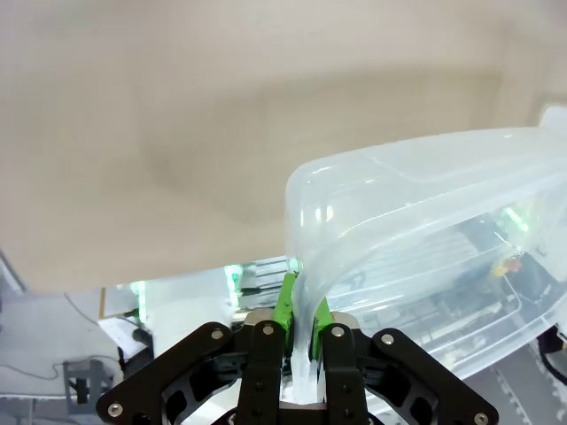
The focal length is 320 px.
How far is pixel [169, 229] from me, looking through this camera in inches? ~11.2 inches
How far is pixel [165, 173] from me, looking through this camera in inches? ~9.8 inches
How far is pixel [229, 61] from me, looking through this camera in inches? ~8.1 inches
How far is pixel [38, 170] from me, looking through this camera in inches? ~8.2 inches
